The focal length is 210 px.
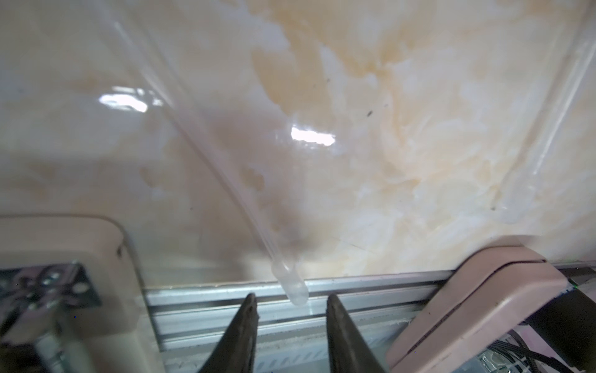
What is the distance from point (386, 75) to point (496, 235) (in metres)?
0.157

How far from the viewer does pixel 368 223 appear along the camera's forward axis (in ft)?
0.332

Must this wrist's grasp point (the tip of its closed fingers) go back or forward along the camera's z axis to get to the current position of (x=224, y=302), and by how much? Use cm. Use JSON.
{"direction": "forward", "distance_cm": 1.7}

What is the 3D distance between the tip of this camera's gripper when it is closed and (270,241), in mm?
29

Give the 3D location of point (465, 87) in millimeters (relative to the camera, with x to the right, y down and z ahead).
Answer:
(59, -31, 70)

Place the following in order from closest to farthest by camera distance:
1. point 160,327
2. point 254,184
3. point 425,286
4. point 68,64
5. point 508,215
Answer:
point 68,64 < point 254,184 < point 160,327 < point 508,215 < point 425,286

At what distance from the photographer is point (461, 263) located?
0.527 ft

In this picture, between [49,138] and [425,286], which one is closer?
[49,138]

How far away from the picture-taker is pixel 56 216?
6.1 centimetres

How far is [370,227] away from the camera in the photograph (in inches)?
4.07

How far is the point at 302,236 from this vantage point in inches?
3.73

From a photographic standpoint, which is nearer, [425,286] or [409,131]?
[409,131]

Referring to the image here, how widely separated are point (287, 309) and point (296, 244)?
0.199 feet

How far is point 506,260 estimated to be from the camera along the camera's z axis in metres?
0.144

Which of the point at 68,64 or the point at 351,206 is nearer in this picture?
the point at 68,64

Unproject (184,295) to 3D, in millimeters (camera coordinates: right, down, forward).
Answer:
(-49, 48, 98)

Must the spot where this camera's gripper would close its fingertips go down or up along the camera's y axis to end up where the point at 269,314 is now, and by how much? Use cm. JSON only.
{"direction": "down", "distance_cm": 2.4}

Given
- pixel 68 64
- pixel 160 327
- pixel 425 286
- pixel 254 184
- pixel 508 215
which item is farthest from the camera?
pixel 425 286

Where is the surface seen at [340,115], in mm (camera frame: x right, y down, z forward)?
(16, -20, 65)

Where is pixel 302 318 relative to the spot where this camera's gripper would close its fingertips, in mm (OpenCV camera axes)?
(9, 37, 54)

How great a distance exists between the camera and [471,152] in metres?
0.089

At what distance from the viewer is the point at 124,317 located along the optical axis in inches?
3.00

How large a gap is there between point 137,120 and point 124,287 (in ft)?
0.179

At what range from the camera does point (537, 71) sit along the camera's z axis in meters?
0.073

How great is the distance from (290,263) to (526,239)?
7.71 inches

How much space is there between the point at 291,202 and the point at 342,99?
1.53 inches

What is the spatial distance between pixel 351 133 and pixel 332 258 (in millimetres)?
68
